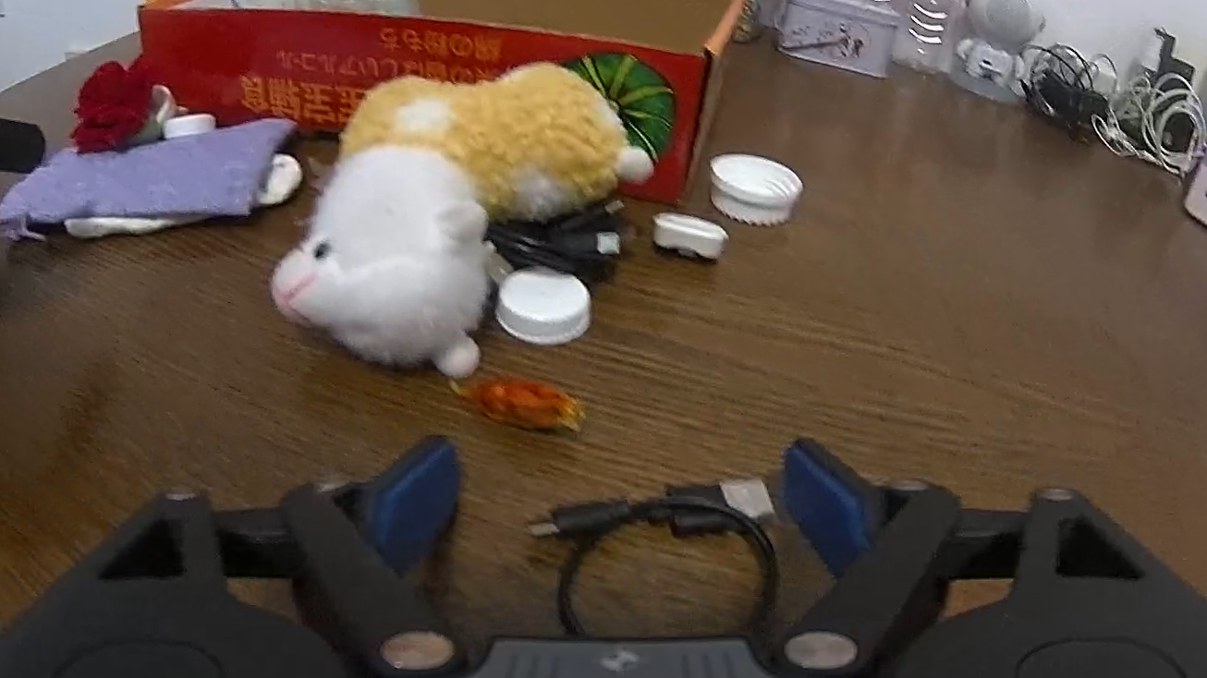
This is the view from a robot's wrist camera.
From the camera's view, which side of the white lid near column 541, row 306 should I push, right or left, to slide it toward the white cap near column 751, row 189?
left
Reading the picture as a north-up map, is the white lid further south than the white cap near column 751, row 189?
yes
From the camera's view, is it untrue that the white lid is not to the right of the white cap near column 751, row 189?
no
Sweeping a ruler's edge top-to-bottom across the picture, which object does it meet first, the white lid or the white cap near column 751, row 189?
the white cap
